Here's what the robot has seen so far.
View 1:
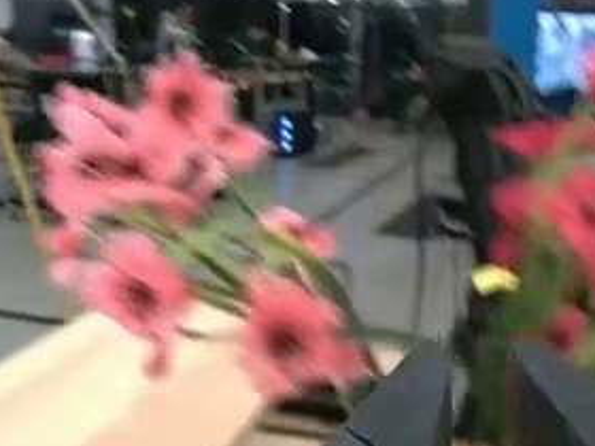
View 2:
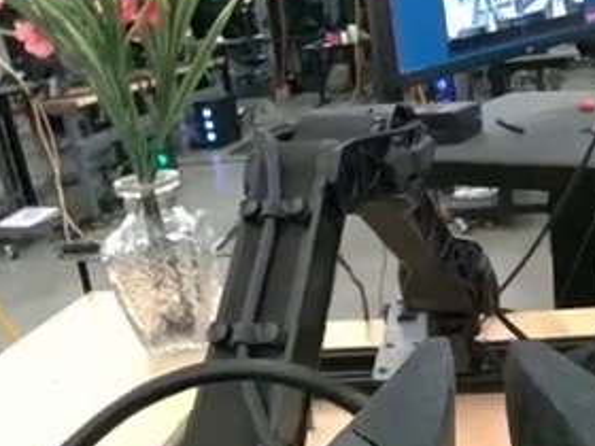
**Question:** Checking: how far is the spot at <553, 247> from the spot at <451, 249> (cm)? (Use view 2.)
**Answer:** 42.1 centimeters

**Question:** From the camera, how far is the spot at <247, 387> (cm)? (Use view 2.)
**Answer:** Roughly 29.1 centimeters.

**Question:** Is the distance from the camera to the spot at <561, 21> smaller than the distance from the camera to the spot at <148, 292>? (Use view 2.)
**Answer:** no

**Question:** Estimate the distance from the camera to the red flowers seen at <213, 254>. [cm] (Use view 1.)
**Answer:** The depth is 26.4 centimeters.

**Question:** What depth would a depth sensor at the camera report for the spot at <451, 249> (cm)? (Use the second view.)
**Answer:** Close to 61.0 centimeters.

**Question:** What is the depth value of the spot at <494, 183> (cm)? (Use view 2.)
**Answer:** That's 97.4 centimeters.

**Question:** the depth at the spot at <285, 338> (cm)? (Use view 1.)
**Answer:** The depth is 20.7 centimeters.

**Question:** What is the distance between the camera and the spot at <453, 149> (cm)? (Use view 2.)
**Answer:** It's roughly 106.6 centimeters from the lens.

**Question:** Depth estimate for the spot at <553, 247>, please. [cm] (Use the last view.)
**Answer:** The camera is 96.0 centimeters from the spot at <553, 247>.

